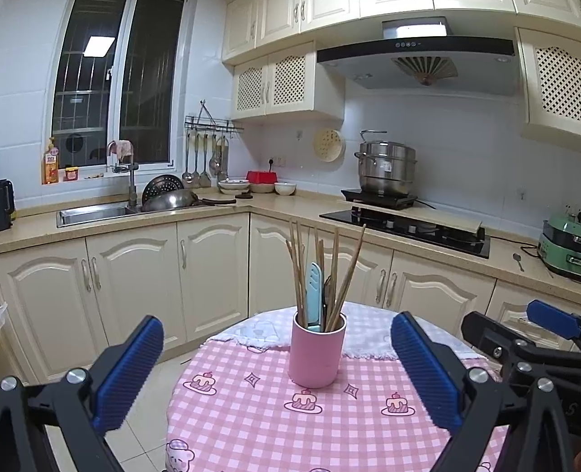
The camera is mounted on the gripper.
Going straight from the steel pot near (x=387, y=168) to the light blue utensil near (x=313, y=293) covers 36.1 inches.
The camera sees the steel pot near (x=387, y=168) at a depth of 45.6 inches.
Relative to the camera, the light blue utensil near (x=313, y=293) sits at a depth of 16.7 inches.
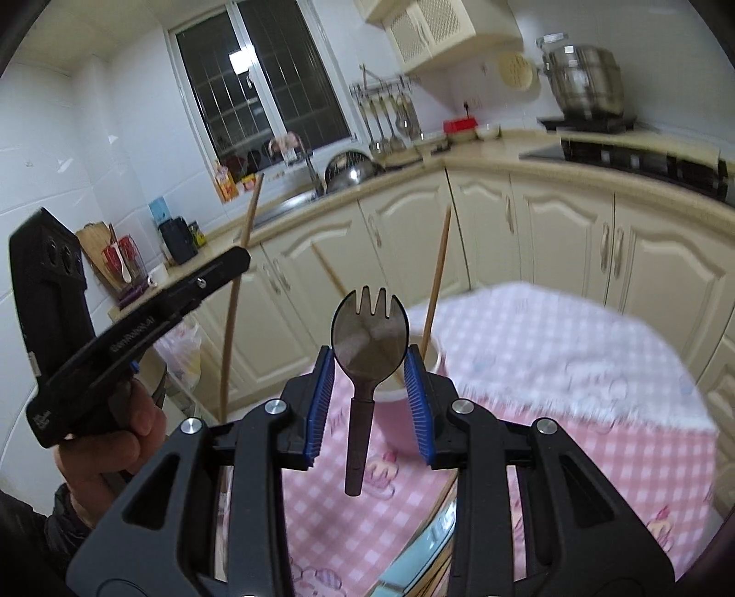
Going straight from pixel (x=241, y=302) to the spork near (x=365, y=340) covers 44.9 inches.
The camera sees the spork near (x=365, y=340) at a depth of 4.9 inches.
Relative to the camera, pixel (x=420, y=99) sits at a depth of 60.7 inches.
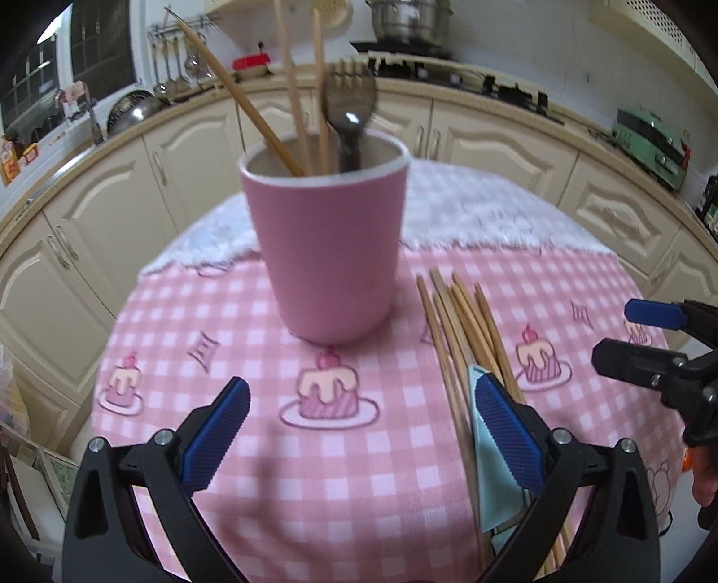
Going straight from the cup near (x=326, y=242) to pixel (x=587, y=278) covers 10.8 inches.
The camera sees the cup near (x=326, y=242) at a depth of 4.4 inches.
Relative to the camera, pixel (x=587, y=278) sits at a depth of 8.6 inches.
